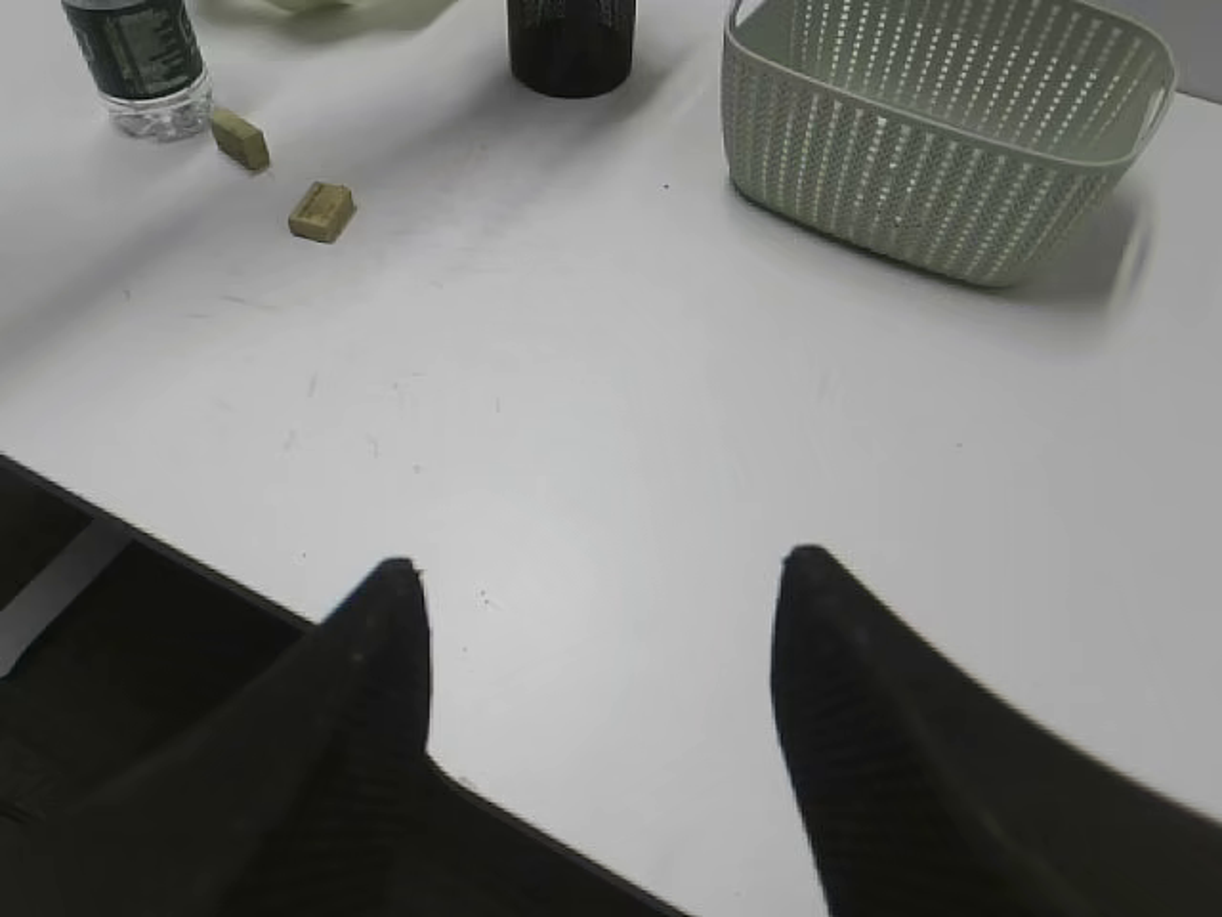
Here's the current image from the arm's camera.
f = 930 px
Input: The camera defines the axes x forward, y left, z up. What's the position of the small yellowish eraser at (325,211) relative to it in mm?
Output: (483, 149, 109)
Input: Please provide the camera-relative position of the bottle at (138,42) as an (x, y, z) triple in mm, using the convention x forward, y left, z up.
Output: (486, 245, 196)
